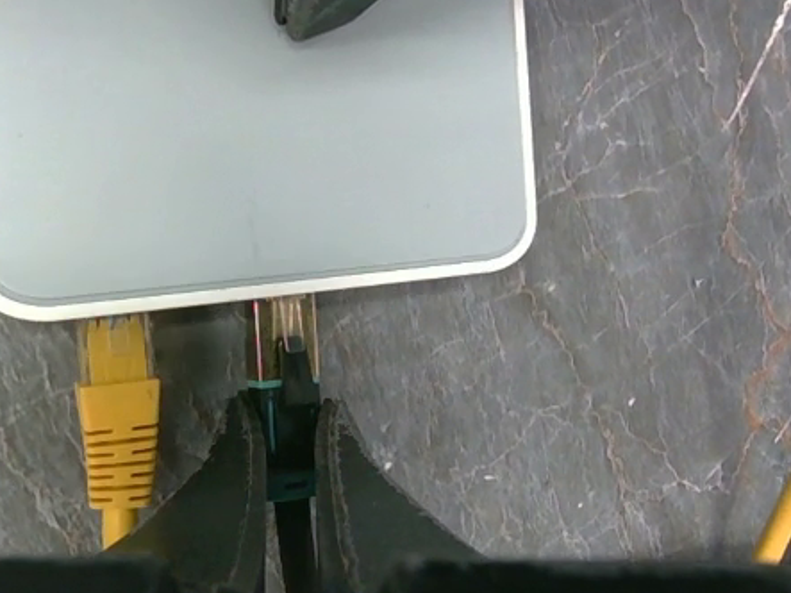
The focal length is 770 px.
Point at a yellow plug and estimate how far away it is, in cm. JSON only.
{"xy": [122, 386], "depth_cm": 13.0}
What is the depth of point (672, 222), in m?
0.20
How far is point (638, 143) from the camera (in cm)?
18.9
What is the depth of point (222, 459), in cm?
10.9
